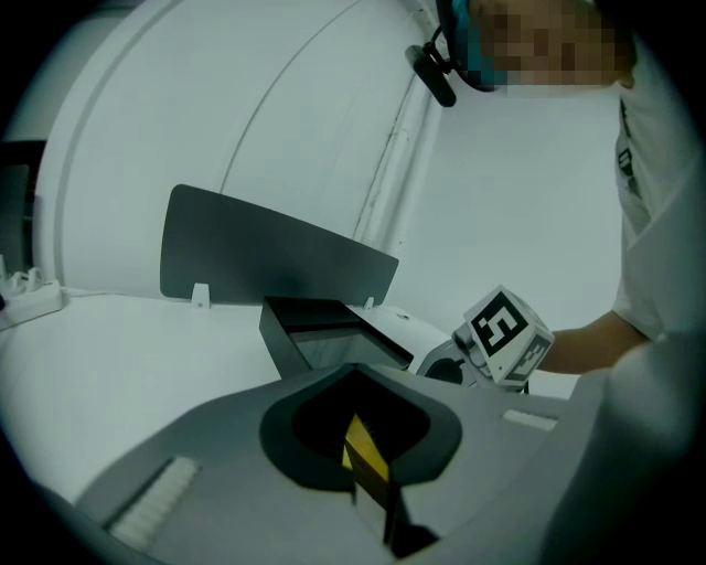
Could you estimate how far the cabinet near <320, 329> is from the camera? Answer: 30.3 centimetres.
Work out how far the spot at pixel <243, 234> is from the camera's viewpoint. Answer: 32.4 centimetres.
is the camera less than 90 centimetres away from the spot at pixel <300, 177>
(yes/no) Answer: Yes.
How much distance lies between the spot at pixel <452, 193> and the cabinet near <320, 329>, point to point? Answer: 98.6 centimetres.
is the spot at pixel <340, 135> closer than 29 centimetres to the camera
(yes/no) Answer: No.
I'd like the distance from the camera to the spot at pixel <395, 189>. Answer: 78.5 centimetres.
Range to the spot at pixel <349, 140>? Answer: 51.9 centimetres.
